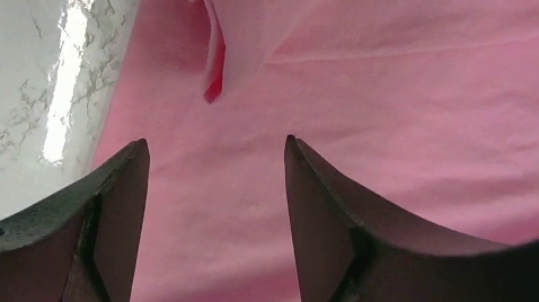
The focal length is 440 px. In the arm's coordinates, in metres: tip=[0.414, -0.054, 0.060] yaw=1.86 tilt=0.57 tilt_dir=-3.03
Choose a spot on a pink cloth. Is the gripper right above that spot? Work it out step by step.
Pink cloth: pixel (414, 60)
Going straight down, the gripper lands at: (203, 105)
Gap right in the picture ≈ 0.095 m
Gap up in the picture ≈ 0.018 m
Picture right, in the arm's axes = (cos(yaw), sin(yaw)) = (cos(1.86), sin(1.86)) = (-0.285, 0.958)
Picture up, in the arm's axes = (-sin(yaw), cos(yaw)) = (-0.958, -0.285)
Move = gap right × picture right + gap up × picture up = 0.095 × (-0.285, 0.958) + 0.018 × (-0.958, -0.285) = (-0.044, 0.086) m
Target = tip + move = (0.414, -0.054) + (-0.044, 0.086) = (0.370, 0.032) m
Length of the move = √((-0.044)² + 0.086²) = 0.097 m
Lined up (within 0.02 m)? 0.097 ≥ 0.02, so no
